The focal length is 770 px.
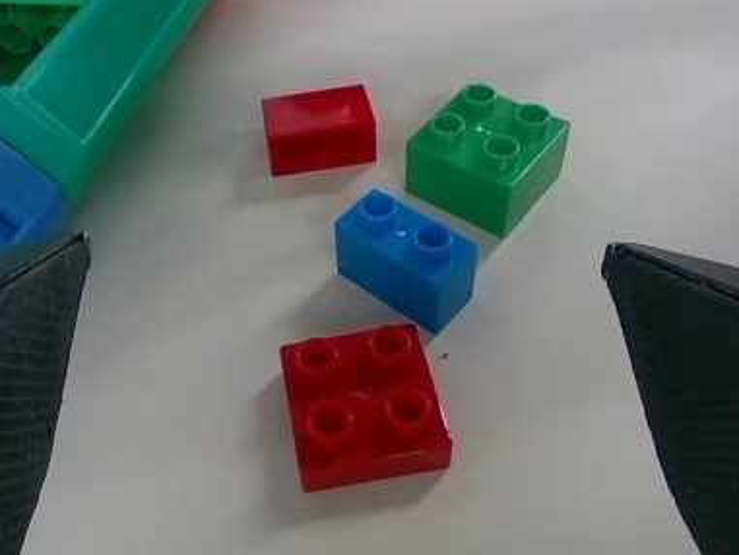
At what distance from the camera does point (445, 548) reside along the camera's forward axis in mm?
157

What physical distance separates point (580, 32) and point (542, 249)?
0.333 feet

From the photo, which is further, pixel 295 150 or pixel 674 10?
pixel 674 10

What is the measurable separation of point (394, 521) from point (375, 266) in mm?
61

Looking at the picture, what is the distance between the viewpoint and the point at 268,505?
16.4cm

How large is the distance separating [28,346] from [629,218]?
0.581 feet

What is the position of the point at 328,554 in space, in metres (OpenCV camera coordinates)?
(-0.008, 0.055, 0.157)

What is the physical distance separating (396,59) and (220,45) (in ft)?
0.22

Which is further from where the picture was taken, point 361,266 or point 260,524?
point 361,266

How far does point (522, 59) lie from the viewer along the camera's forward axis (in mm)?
261

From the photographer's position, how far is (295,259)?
0.21m

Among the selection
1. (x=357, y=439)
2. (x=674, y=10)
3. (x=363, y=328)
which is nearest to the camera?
(x=357, y=439)

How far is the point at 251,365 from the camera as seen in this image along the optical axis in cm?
18.8

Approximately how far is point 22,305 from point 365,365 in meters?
0.10

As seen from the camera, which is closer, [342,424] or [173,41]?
[342,424]

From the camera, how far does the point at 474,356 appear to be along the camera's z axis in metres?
0.19

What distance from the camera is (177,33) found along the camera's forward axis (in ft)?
0.75

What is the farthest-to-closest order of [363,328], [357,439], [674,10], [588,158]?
[674,10] → [588,158] → [363,328] → [357,439]

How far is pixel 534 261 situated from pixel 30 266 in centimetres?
15.1

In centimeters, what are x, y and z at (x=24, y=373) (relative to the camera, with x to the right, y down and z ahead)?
(-3.5, 1.0, 7.6)

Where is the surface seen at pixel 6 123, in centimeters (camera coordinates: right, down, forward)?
(-8.7, -3.7, 17.4)

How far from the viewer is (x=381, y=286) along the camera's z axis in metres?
0.20

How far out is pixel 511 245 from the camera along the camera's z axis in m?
0.21
